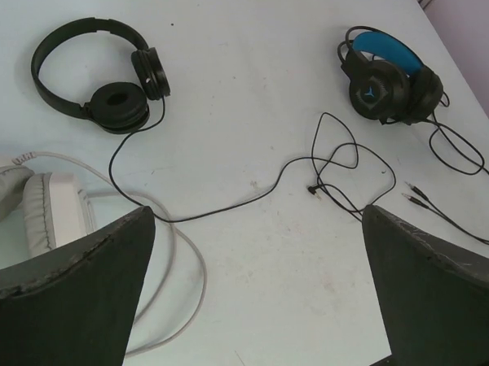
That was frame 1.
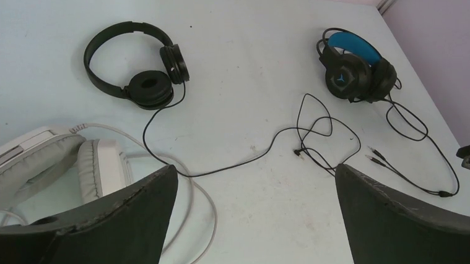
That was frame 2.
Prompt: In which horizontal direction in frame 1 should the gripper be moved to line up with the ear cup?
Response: left

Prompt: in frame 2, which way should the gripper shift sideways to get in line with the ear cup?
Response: left

